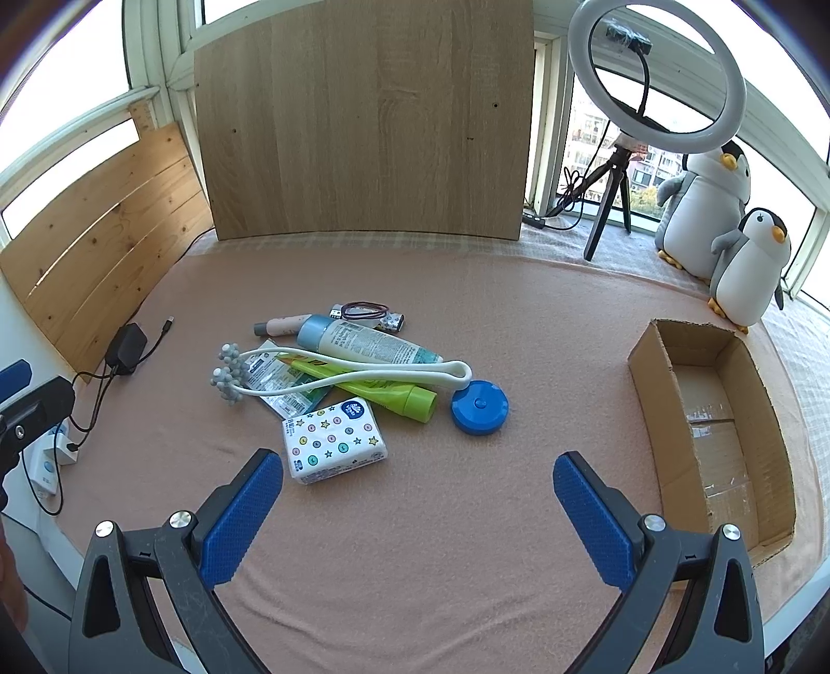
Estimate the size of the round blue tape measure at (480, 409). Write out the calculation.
True size ~ 4.5 cm
Opposite edges: (465, 388), (495, 430)
Apparent size = sqrt((495 - 465)**2 + (430 - 388)**2) = 52 px
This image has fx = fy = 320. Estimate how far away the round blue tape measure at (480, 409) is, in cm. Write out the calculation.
Depth = focal length * true size / apparent size = 320 * 4.5 / 52 = 27.7 cm
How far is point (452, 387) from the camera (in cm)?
27.4
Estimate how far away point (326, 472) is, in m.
0.23
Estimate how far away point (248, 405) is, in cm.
28.8
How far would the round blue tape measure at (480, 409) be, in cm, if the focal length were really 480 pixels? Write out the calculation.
Depth = focal length * true size / apparent size = 480 * 4.5 / 52 = 41.5 cm
